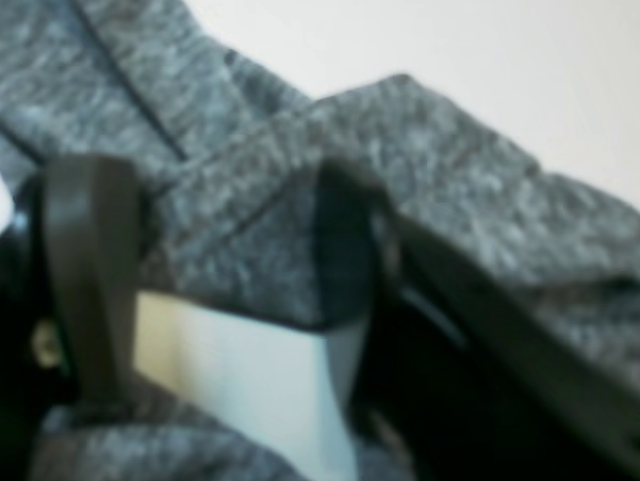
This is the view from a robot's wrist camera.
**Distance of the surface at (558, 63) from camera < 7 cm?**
No

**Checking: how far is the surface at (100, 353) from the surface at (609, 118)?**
Around 13.1 cm

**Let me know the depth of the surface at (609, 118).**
Around 15.3 cm

